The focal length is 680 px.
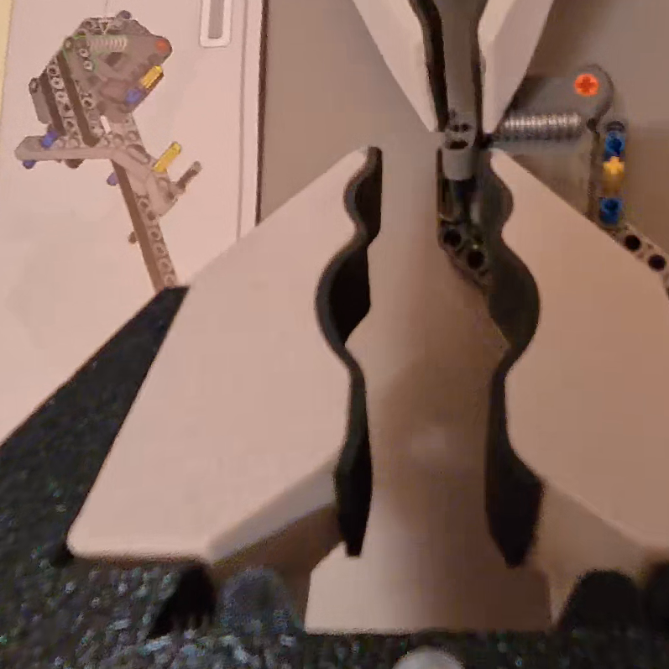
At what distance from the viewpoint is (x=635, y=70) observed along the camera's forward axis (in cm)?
18.6

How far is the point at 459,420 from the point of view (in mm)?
195

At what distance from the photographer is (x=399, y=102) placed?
0.201 metres

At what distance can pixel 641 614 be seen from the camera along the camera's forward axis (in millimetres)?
60

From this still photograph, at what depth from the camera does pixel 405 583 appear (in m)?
0.197

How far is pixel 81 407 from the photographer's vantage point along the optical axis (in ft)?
0.278

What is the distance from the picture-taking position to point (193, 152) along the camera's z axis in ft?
0.696

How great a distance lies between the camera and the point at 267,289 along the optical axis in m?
0.098
